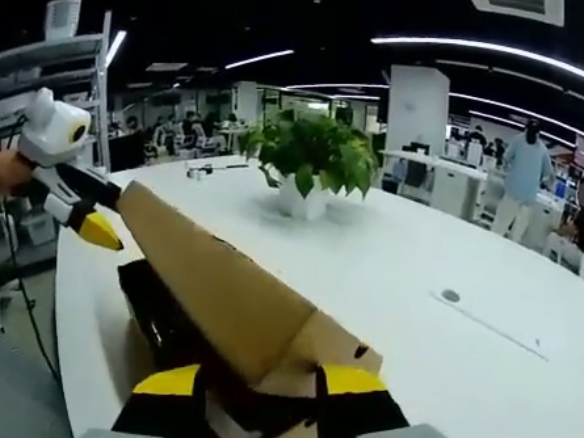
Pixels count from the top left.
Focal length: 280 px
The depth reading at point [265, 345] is 10 cm.
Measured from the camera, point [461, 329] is 36 cm away.
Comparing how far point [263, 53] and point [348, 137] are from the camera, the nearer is point [348, 137].
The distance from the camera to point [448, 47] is 353 cm.
